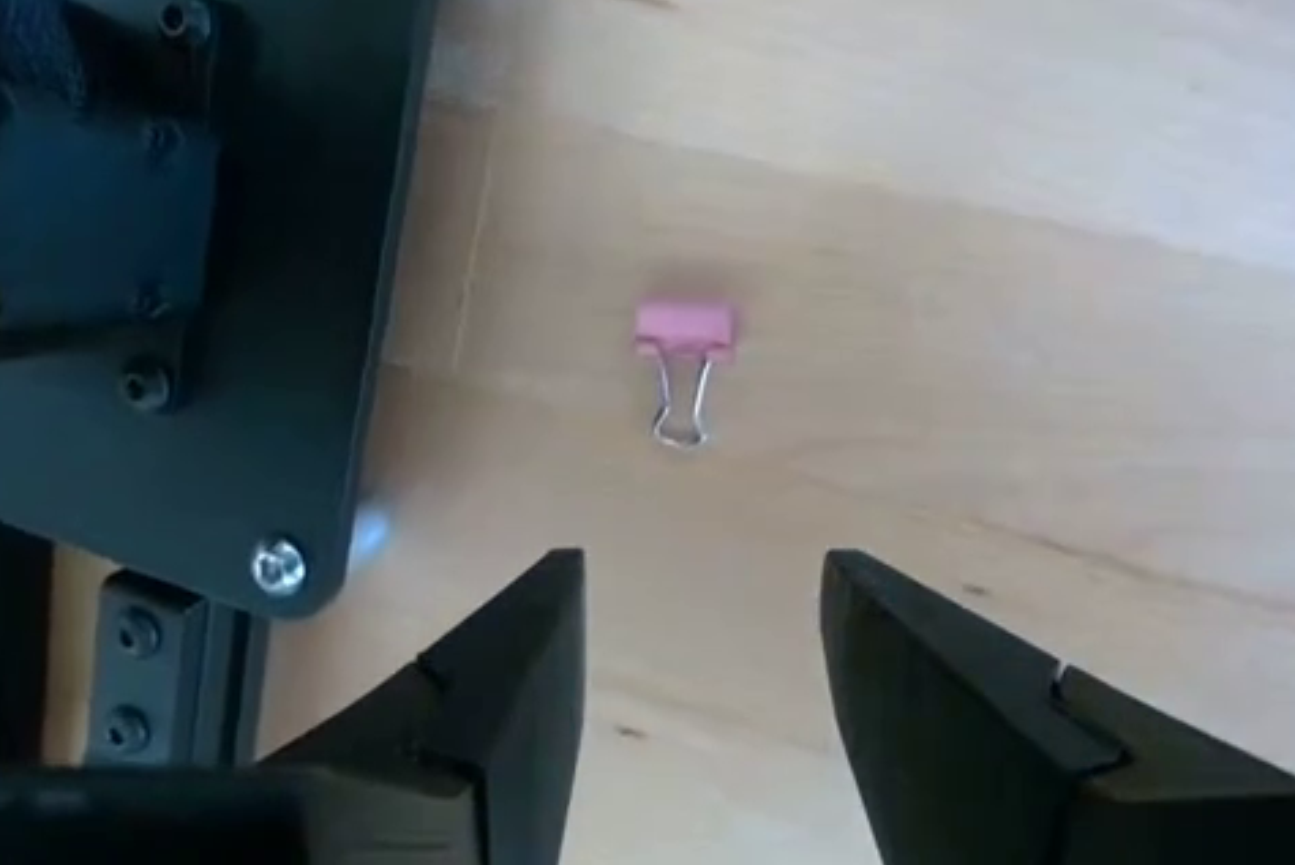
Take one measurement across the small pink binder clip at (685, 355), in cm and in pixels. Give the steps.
True size ≈ 2.3 cm
Edges: (685, 304), (685, 448)
Size in the image = 448 − 304 = 144 px
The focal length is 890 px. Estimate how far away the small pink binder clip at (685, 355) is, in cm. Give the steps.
Distance from the camera = focal length × true size ÷ size in the image = 890 × 2.3 ÷ 144 = 14.2 cm
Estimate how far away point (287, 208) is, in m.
0.131
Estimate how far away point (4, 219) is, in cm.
9.6
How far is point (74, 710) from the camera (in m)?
0.179
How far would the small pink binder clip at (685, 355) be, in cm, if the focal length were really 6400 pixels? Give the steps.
Distance from the camera = focal length × true size ÷ size in the image = 6400 × 2.3 ÷ 144 = 102.2 cm
